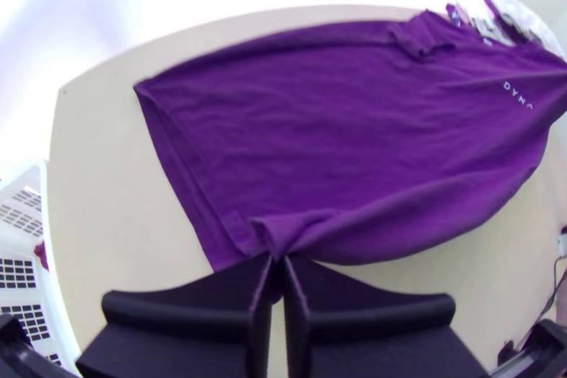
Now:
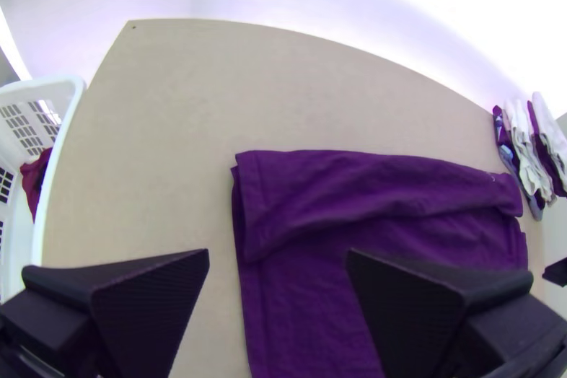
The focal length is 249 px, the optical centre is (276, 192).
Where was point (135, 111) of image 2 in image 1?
[89, 167]
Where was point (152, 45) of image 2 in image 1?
[83, 102]
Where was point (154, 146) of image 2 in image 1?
[113, 190]
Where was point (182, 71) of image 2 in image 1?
[113, 113]
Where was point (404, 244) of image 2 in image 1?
[381, 186]
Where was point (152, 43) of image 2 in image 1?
[83, 100]
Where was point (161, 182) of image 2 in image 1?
[129, 220]
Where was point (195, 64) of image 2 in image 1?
[123, 101]
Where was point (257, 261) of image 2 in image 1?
[231, 257]
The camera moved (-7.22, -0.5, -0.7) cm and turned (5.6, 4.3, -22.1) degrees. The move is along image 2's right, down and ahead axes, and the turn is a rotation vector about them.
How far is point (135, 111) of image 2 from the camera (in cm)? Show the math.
Same point in image 1: (89, 167)
Lens distortion: too large to triangulate
Estimated depth ≈ 26.6 cm
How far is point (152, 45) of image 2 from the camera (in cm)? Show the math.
Same point in image 1: (83, 102)
Lens distortion: too large to triangulate
Estimated depth ≈ 30.4 cm
